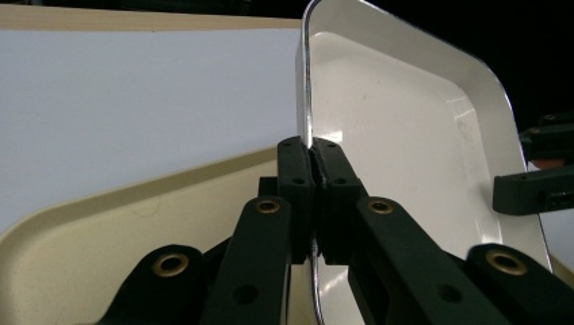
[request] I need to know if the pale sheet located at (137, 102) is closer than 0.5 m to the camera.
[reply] Yes.
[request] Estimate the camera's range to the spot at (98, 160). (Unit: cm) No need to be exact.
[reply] 21 cm.
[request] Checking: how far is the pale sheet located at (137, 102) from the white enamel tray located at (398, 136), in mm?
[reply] 224 mm.
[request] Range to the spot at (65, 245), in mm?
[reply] 164 mm.
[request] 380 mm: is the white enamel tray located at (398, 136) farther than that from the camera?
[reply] No.
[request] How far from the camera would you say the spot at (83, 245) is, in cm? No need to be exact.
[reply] 17 cm.
